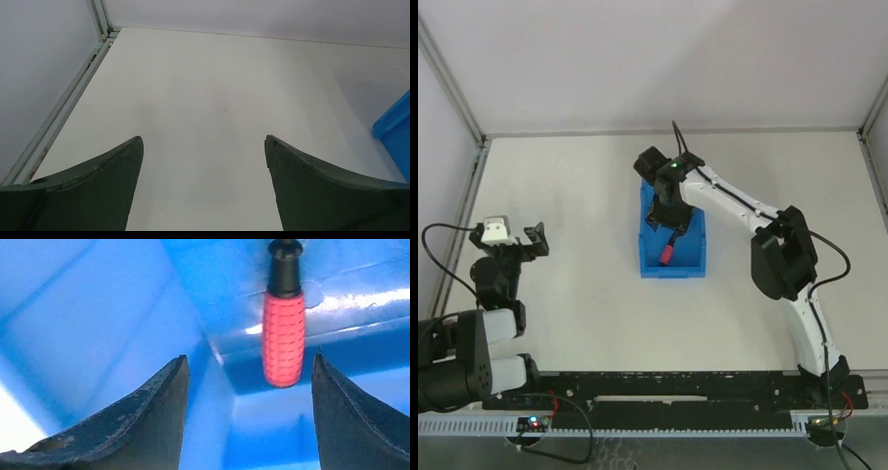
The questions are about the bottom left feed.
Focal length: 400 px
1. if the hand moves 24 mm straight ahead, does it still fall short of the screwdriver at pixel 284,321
yes
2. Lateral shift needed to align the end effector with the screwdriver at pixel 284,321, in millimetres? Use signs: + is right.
16
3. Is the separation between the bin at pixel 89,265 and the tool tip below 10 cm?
yes
